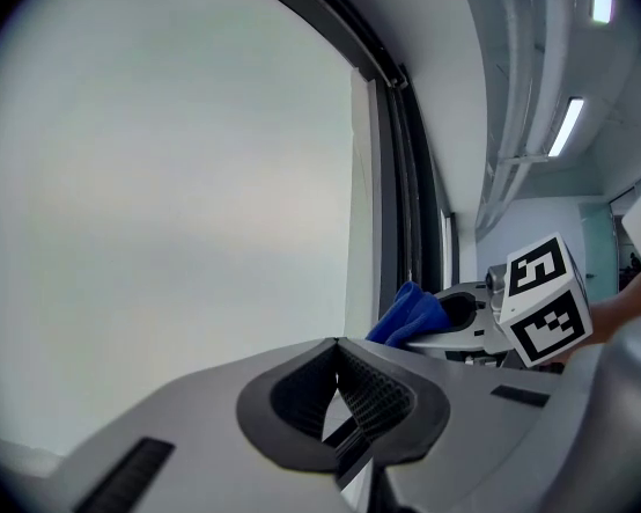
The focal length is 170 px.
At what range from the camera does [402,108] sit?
1.038 feet

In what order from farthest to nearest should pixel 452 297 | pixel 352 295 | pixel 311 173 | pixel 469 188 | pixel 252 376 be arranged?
pixel 469 188 → pixel 352 295 → pixel 311 173 → pixel 452 297 → pixel 252 376

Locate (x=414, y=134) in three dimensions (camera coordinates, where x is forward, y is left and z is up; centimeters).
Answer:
(31.3, -20.9, 27.7)

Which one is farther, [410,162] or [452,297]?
[410,162]

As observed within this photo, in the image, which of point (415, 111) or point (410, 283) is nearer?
point (410, 283)

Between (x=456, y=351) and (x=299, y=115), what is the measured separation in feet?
1.193

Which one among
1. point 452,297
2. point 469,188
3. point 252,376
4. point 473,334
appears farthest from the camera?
point 469,188

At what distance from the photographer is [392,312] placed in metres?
0.190

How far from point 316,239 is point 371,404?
208 mm

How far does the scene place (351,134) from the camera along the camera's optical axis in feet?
0.993

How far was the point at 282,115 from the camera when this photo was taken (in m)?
0.206

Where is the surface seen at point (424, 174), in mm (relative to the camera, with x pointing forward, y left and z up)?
(302, -210, 170)

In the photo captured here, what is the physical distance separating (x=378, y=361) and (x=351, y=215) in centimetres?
25.5

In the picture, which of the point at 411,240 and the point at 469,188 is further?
the point at 469,188

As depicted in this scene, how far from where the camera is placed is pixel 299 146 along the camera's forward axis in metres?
0.228

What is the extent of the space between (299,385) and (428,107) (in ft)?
2.894

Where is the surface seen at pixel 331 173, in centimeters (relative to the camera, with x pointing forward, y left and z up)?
(26.6, -1.6, 13.5)

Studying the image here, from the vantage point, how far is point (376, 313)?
33.0 centimetres

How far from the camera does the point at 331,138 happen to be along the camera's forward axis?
0.265 m

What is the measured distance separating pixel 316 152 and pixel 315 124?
52mm

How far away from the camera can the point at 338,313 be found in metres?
0.275

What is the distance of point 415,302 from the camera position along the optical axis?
18.5cm

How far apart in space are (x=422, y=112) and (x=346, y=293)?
78.5 centimetres
